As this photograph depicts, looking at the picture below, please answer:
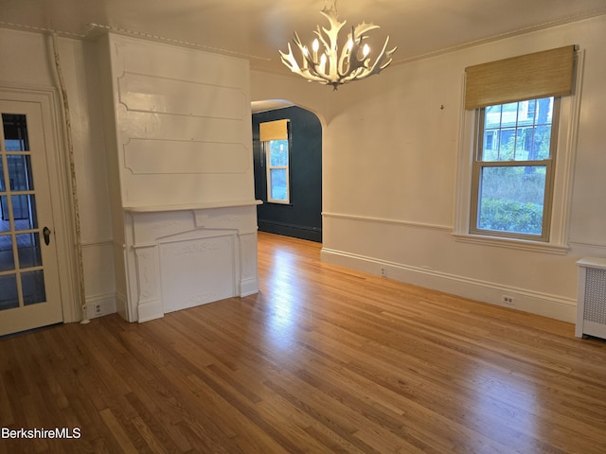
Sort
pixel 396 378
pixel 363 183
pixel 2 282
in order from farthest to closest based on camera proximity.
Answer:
1. pixel 363 183
2. pixel 2 282
3. pixel 396 378

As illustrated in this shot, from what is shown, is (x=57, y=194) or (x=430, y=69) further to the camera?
(x=430, y=69)

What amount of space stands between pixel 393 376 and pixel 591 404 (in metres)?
1.21

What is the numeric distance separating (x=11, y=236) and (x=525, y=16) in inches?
193

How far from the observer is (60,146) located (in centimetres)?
366

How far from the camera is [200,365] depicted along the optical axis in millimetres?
2969

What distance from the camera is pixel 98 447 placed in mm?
2098

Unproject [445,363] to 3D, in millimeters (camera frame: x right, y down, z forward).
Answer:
(1083, 1040, 2953)

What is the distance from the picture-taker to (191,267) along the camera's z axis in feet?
13.7

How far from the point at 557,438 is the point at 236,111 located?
12.9 feet

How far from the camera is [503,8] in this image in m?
3.10

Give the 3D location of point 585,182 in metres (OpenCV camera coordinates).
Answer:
(2.56, -0.41, 3.51)

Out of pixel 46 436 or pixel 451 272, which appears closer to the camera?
pixel 46 436

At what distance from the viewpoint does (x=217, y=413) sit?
2.38 meters

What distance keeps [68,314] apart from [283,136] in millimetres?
5669

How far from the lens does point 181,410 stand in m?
2.42

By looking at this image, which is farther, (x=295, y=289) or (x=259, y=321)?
(x=295, y=289)

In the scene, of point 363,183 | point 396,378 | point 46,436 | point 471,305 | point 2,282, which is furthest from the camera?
point 363,183

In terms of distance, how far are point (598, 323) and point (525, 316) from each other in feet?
2.20

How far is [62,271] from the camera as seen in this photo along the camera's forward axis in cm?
379

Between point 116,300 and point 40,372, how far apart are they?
4.04 ft

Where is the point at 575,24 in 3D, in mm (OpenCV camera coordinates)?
(2412, -1799, 3441)

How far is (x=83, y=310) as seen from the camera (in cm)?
386
